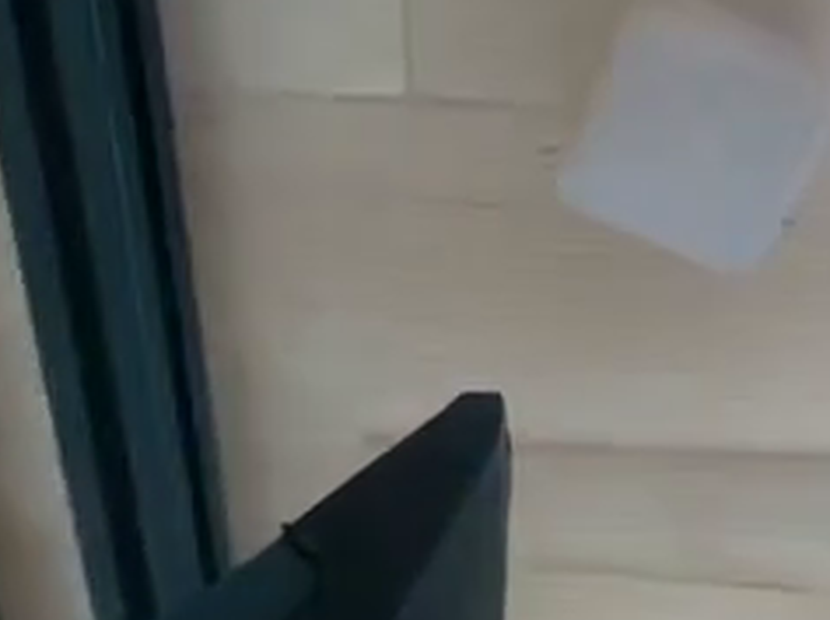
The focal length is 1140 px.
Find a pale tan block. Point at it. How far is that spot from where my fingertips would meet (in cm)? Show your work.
Where the fingertips would meet: pixel (671, 450), depth ≈ 11.0 cm
Pale tan block: pixel (702, 131), depth ≈ 18.4 cm
Ahead = object depth − fingertip depth = 18.4 − 11.0 = 7.4 cm
Right of the fingertips ≈ 1.2 cm
Down from the fingertips ≈ -3.9 cm
Total distance = √(ahead² + right² + down²) = √(7.4² + 1.2² + (-3.9)²) = 8.5 cm
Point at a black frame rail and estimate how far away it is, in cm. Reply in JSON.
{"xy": [36, 138], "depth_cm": 17.9}
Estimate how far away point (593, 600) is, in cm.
22.4
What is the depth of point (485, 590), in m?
0.093
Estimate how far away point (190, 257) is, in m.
0.202
